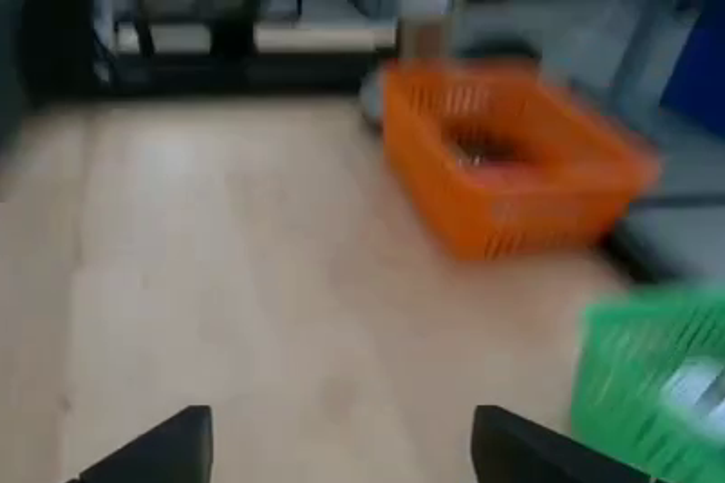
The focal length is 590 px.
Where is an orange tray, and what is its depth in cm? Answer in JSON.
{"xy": [541, 199], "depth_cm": 29.7}
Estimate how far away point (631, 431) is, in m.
0.20
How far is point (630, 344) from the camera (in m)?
0.23
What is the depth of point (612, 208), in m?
0.31
